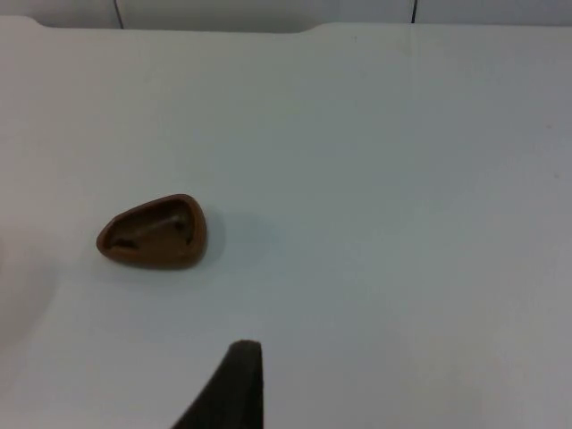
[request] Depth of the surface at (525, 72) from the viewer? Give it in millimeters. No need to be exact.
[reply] The surface at (525, 72) sits about 648mm away.
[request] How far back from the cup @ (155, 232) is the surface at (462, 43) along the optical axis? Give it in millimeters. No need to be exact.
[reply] Something like 193mm.
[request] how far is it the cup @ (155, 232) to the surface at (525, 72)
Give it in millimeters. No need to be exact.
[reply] ~468mm
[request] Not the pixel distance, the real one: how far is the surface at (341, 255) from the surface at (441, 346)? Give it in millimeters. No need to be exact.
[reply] Approximately 115mm.
